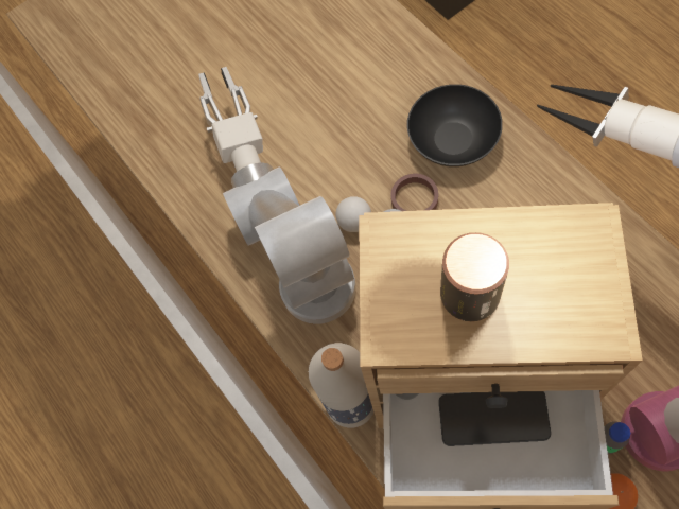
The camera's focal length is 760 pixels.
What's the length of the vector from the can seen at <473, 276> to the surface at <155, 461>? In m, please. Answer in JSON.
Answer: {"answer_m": 1.50}
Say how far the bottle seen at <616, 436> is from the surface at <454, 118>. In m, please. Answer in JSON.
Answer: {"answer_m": 0.70}
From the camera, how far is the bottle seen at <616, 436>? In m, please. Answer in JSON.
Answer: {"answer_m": 1.19}
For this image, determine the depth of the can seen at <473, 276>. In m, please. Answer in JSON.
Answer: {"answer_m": 0.84}
